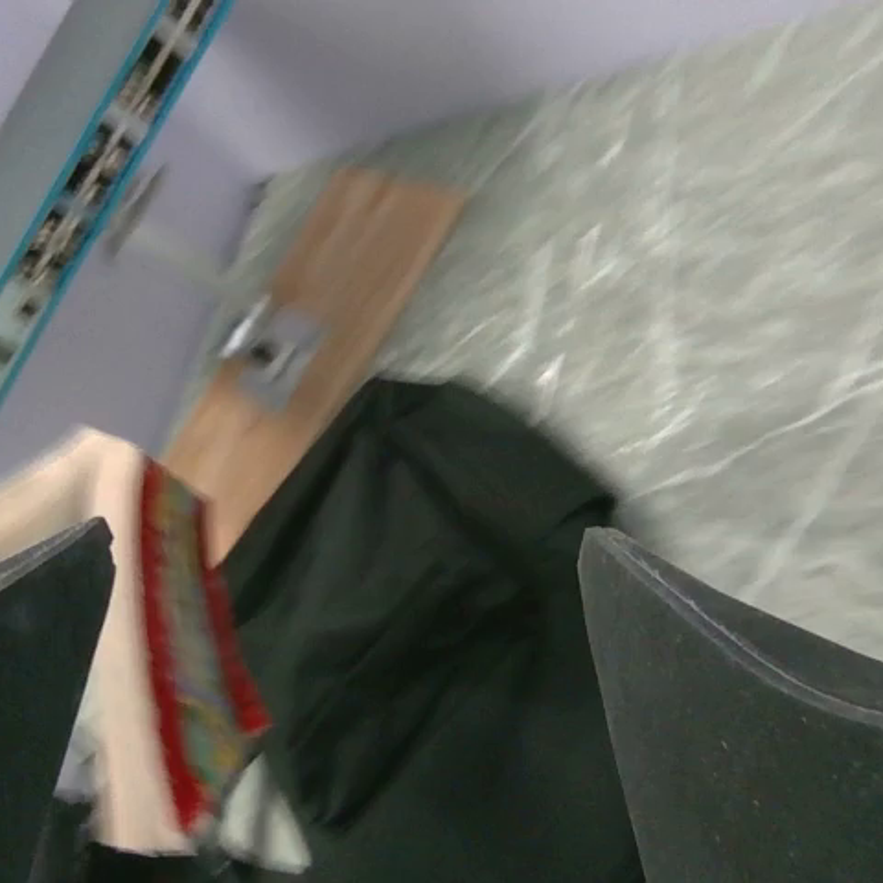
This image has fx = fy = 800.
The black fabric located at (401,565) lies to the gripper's right.
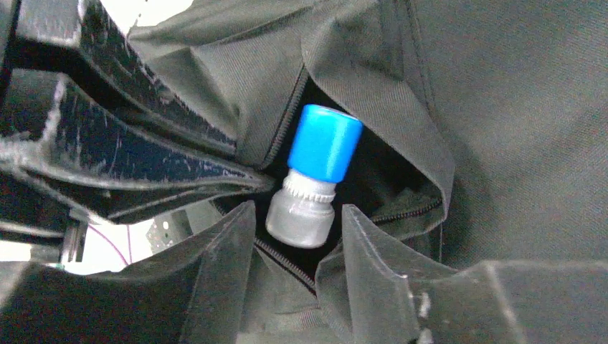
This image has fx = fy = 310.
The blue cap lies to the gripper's right.
